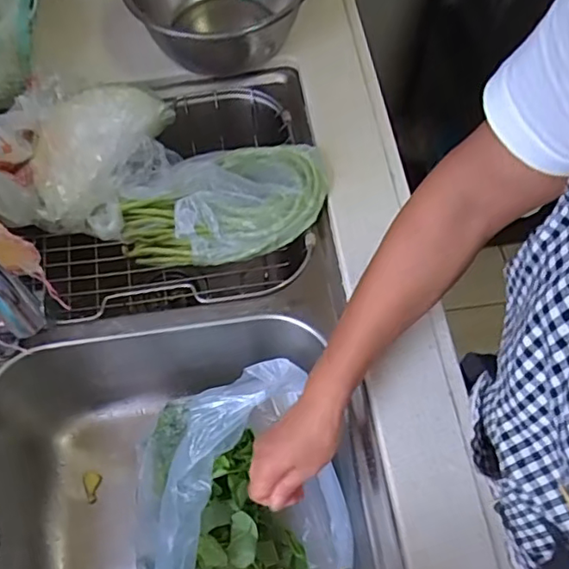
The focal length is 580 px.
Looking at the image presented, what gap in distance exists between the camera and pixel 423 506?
0.529 metres

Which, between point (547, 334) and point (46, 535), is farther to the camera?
point (46, 535)

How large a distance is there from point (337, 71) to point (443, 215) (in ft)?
1.396

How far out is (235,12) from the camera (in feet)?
2.944

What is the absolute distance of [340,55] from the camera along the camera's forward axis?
2.778ft

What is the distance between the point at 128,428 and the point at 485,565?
0.478 meters

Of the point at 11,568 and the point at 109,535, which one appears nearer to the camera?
the point at 11,568

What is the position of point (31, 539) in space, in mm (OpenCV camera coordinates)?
(-315, 315, 649)

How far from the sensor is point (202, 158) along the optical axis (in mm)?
752

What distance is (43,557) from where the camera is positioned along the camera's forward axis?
65.0cm

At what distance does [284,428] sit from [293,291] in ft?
0.622

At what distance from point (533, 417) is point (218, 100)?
25.06 inches

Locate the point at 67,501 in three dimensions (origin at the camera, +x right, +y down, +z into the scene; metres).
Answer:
(-0.285, 0.283, 0.697)

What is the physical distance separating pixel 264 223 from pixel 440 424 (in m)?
0.298

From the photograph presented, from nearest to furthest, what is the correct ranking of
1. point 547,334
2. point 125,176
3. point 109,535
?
point 547,334 < point 109,535 < point 125,176

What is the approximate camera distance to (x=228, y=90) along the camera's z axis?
84.4 centimetres

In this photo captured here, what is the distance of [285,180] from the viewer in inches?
28.22

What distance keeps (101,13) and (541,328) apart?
937mm

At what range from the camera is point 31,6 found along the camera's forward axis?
819mm

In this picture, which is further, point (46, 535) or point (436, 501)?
point (46, 535)

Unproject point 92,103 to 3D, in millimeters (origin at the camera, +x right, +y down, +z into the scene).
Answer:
(-232, -210, 718)

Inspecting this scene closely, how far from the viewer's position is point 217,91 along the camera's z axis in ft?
2.766

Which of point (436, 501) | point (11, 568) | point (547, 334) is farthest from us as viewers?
point (11, 568)
